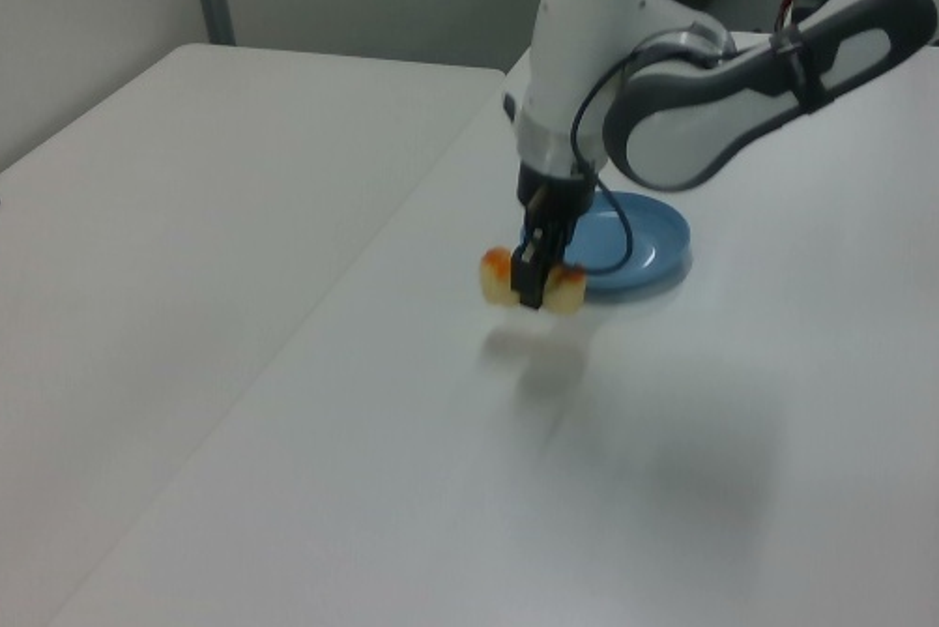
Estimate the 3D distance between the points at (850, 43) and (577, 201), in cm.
30.6
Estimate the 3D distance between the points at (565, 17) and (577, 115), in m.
0.09
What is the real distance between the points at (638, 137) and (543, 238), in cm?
21.5
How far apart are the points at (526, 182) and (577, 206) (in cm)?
5.3
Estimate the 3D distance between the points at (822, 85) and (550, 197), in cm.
28.6
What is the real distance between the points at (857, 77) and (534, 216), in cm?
33.5
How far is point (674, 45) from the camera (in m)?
0.93
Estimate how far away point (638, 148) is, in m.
0.89
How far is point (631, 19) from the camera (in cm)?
93.8
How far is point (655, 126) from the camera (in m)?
0.88
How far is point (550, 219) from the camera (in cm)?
107.3
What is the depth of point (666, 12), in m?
0.94
